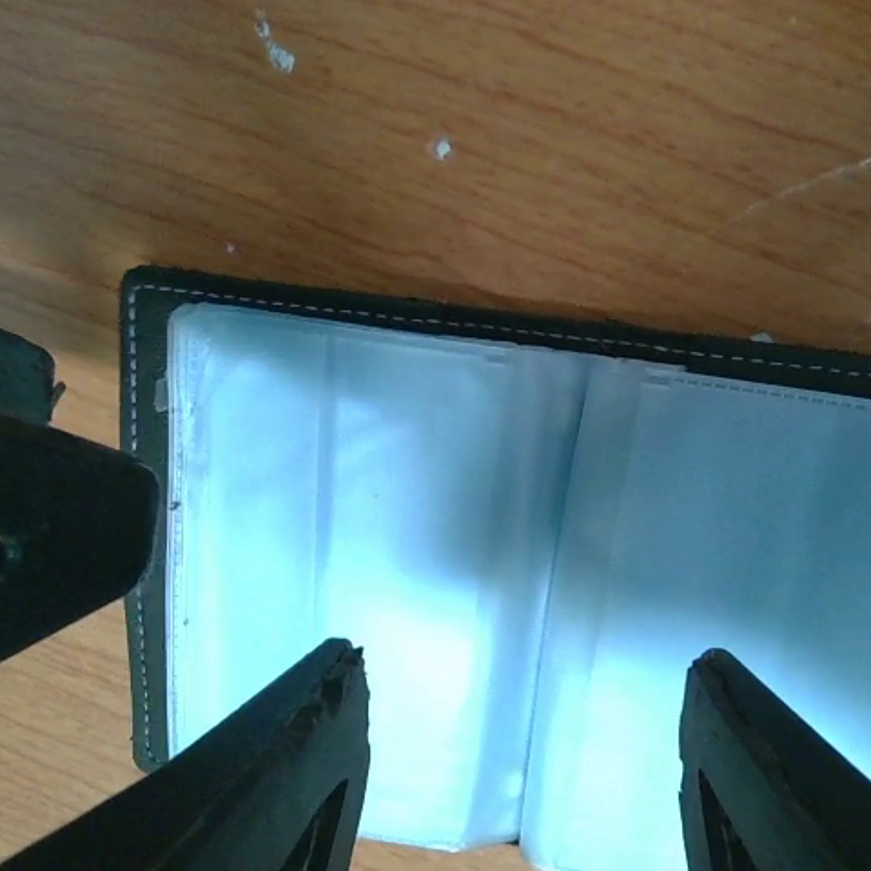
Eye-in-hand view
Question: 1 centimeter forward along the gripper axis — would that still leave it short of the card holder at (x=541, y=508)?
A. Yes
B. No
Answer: A

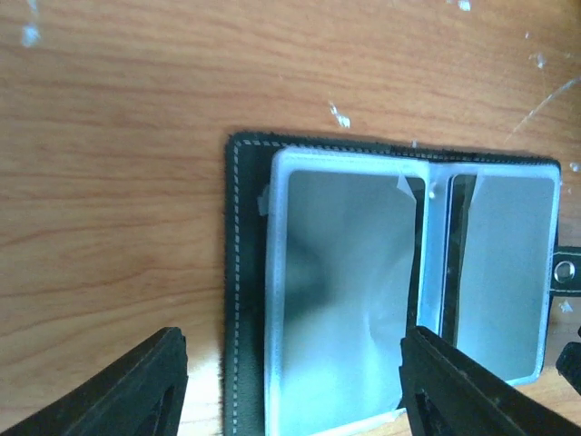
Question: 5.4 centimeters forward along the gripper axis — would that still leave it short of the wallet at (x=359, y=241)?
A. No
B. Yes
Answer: A

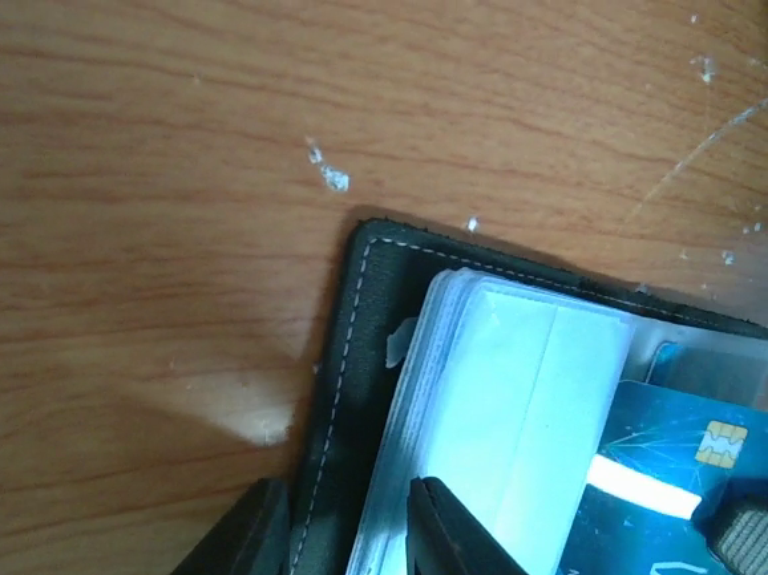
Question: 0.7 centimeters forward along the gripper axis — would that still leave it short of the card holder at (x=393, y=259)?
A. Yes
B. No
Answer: A

